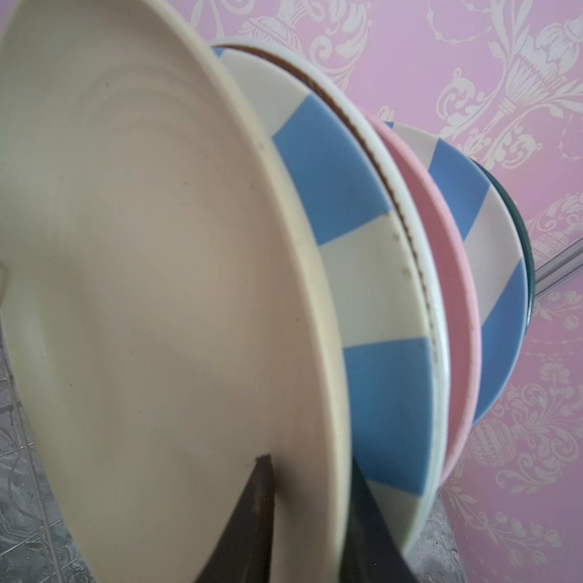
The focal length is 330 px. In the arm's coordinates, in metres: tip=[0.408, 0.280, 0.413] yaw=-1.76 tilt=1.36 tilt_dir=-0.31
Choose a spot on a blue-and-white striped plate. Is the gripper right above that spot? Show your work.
Blue-and-white striped plate: at (413, 421)
Spot straight below the gripper: (303, 472)
Error right in the picture ≈ 0.008 m
Error up in the picture ≈ 0.000 m
Picture right, in the arm's axes = (cos(yaw), sin(yaw)) = (cos(-1.76), sin(-1.76)) = (-0.188, -0.982)
Picture up, in the arm's axes = (-sin(yaw), cos(yaw)) = (0.982, -0.188)
Move = error right × picture right + error up × picture up = 0.008 × (-0.188, -0.982) + 0.000 × (0.982, -0.188) = (-0.002, -0.008) m
Goal = tip + move = (0.408, 0.280) + (-0.002, -0.008) = (0.406, 0.272) m
Length of the move = √((-0.002)² + (-0.008)²) = 0.008 m
Lined up (within 0.02 m)? 0.008 < 0.02, so yes
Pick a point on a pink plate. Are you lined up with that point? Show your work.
Pink plate: at (468, 317)
Spot straight below the gripper: (303, 472)
Error right in the picture ≈ 0.033 m
Error up in the picture ≈ 0.034 m
Picture right, in the arm's axes = (cos(yaw), sin(yaw)) = (cos(-1.76), sin(-1.76)) = (-0.188, -0.982)
Picture up, in the arm's axes = (-sin(yaw), cos(yaw)) = (0.982, -0.188)
Move = error right × picture right + error up × picture up = 0.033 × (-0.188, -0.982) + 0.034 × (0.982, -0.188) = (0.027, -0.039) m
Goal = tip + move = (0.408, 0.280) + (0.027, -0.039) = (0.435, 0.241) m
Length of the move = √(0.027² + (-0.039)²) = 0.047 m
Lined up (within 0.02 m)? 0.047 ≥ 0.02, so no
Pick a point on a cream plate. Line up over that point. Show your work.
Cream plate: at (147, 144)
Spot straight below the gripper: (303, 472)
Error right in the picture ≈ -0.074 m
Error up in the picture ≈ 0.059 m
Picture right, in the arm's axes = (cos(yaw), sin(yaw)) = (cos(-1.76), sin(-1.76)) = (-0.188, -0.982)
Picture up, in the arm's axes = (-sin(yaw), cos(yaw)) = (0.982, -0.188)
Move = error right × picture right + error up × picture up = -0.074 × (-0.188, -0.982) + 0.059 × (0.982, -0.188) = (0.072, 0.062) m
Goal = tip + move = (0.408, 0.280) + (0.072, 0.062) = (0.480, 0.342) m
Length of the move = √(0.072² + 0.062²) = 0.095 m
Lined up before moving (within 0.02 m)? 0.095 ≥ 0.02, so no
